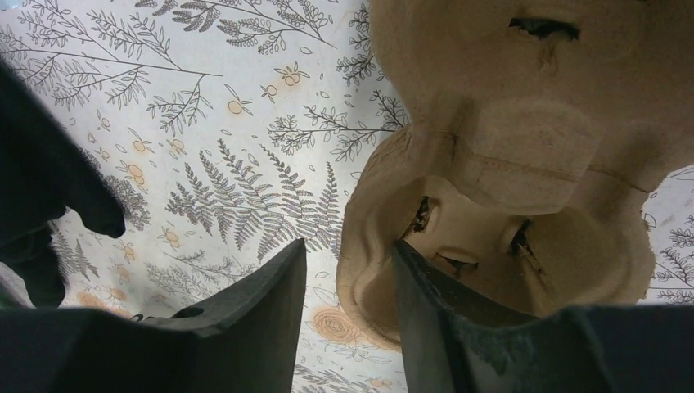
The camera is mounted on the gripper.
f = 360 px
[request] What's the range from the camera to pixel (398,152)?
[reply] Approximately 4.7 in.
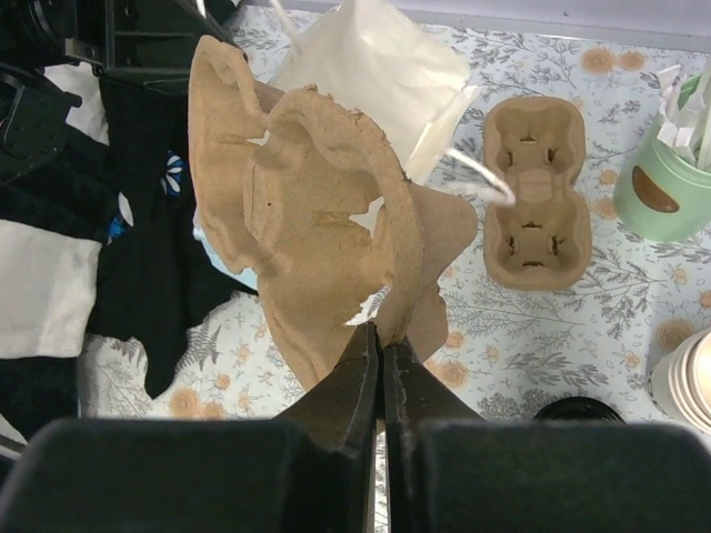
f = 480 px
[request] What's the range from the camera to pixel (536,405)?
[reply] Approximately 19.7 in.
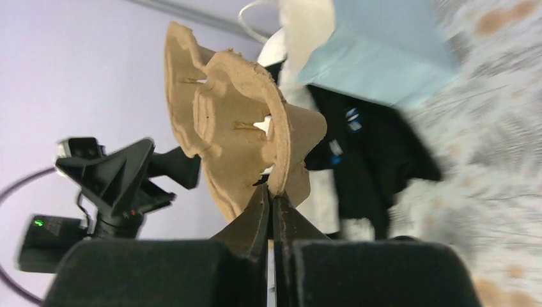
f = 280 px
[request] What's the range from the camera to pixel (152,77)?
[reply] Approximately 31.8 in.
